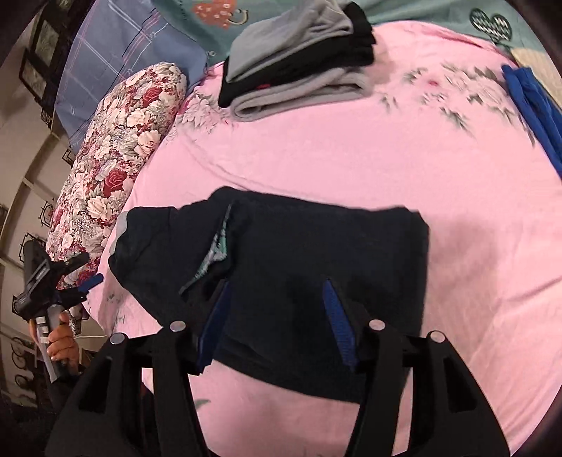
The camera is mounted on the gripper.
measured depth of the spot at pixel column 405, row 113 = 22.4 cm
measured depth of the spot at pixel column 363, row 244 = 15.5 cm
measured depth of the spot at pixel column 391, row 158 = 21.0 cm
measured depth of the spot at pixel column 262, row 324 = 15.8 cm
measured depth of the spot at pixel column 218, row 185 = 31.4 cm
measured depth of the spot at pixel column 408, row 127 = 21.5 cm
